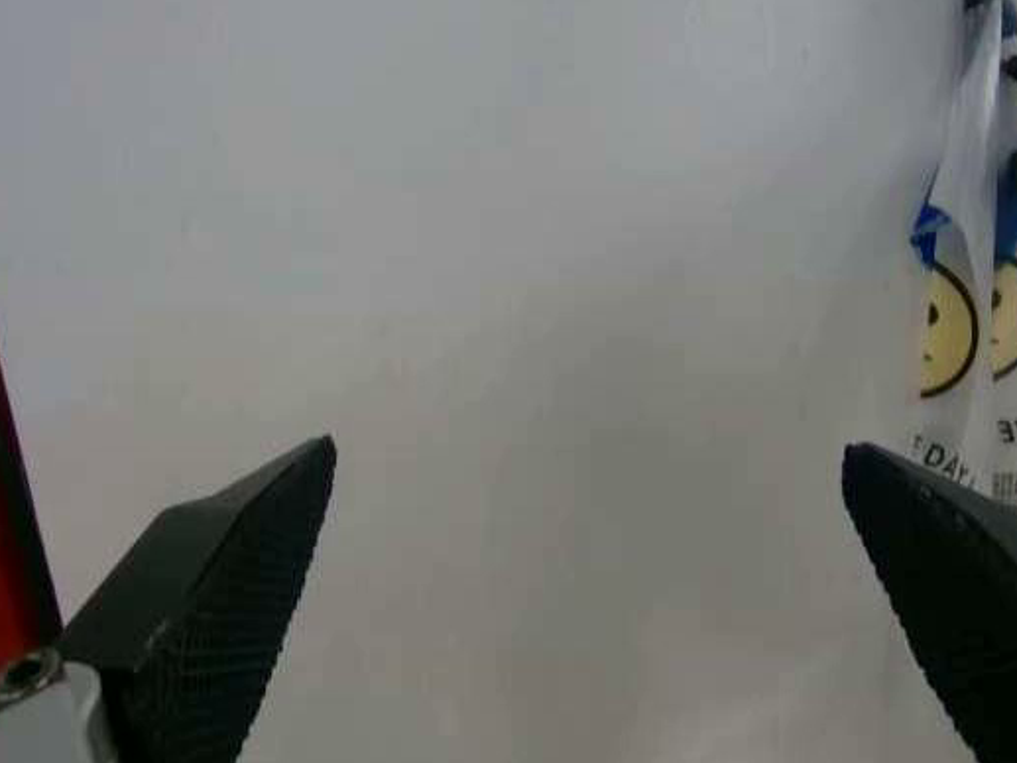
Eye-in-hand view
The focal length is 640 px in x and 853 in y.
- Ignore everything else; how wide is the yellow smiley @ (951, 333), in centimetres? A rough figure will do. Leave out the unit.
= 4
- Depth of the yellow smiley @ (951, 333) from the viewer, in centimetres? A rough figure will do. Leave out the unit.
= 50
